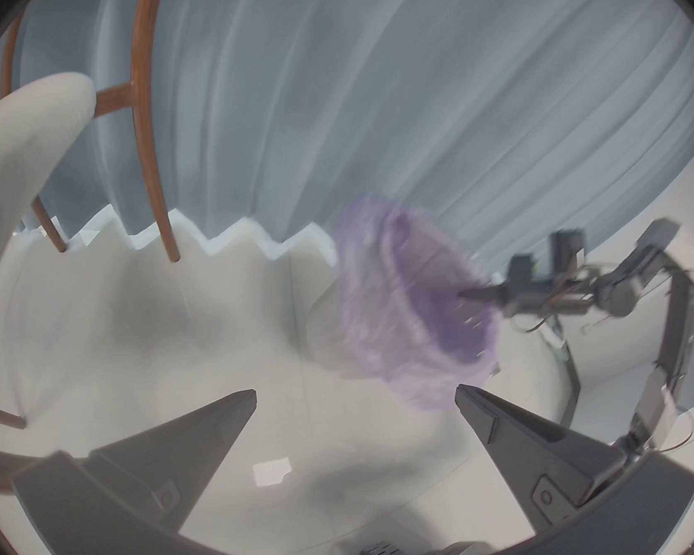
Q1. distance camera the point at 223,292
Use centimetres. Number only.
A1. 47.4

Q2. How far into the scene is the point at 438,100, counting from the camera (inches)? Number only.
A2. 12.5

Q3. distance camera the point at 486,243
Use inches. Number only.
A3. 32.0

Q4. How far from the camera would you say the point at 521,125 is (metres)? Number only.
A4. 0.348

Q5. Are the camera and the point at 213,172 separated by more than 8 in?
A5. yes

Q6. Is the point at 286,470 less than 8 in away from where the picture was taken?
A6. no

